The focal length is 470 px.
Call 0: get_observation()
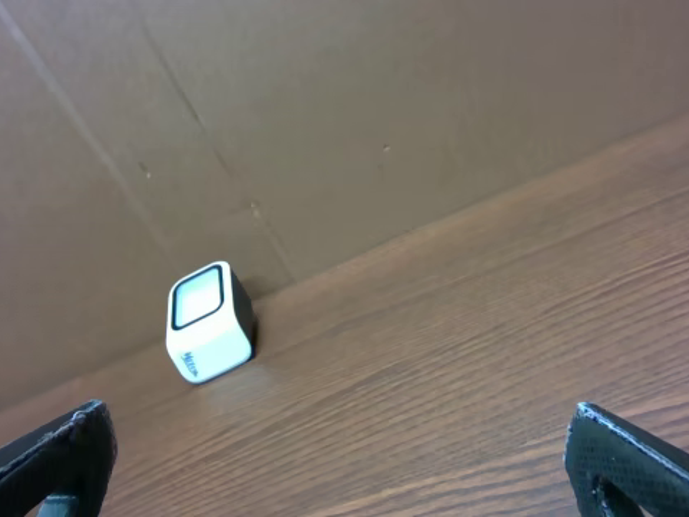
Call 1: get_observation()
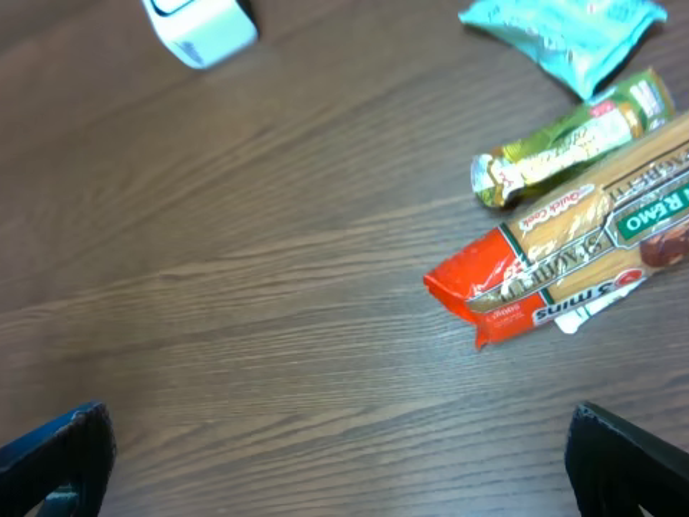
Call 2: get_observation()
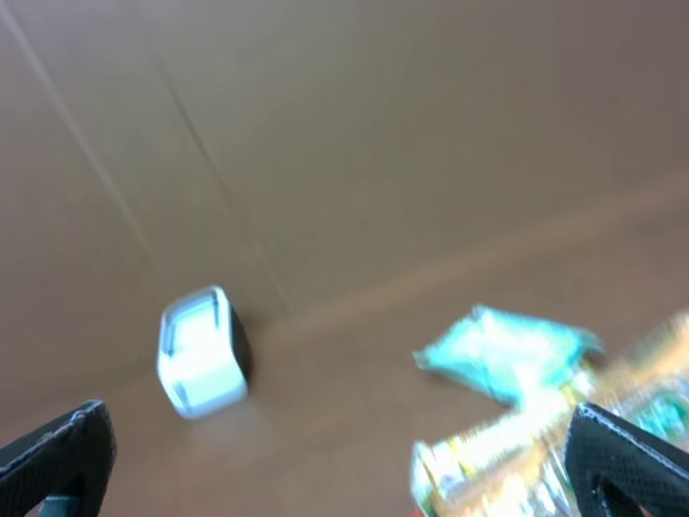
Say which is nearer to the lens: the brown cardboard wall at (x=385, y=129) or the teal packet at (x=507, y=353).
teal packet

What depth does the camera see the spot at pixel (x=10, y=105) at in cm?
57.9

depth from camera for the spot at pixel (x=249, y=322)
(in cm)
69.0

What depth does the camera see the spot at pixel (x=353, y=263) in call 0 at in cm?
64.1

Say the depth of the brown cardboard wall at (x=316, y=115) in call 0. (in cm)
58.4

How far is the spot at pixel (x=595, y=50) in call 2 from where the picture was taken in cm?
53.7

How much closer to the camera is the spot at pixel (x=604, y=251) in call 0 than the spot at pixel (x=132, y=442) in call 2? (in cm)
11.7

